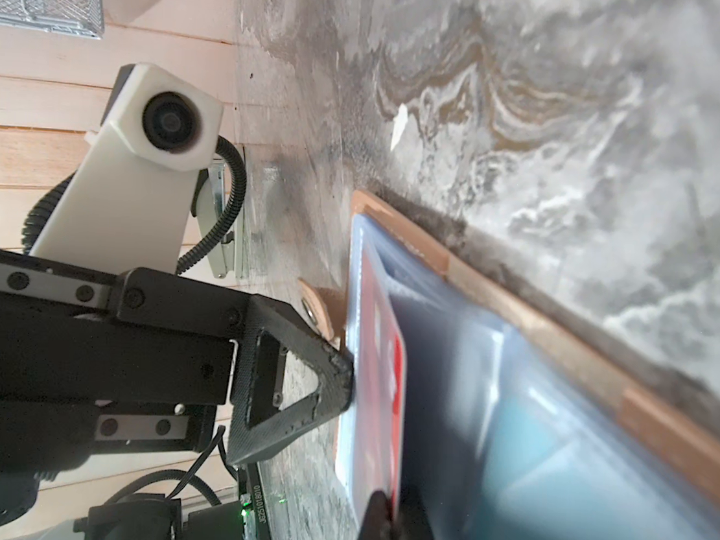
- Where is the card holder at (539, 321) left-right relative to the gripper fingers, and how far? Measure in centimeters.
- Right: 2.5 cm.
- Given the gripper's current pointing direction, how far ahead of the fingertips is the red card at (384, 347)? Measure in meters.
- About 0.023 m.
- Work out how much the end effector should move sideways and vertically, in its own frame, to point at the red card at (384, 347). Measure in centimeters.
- Left: 0.1 cm, up: 2.4 cm.
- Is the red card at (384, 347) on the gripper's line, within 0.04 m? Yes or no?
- Yes.
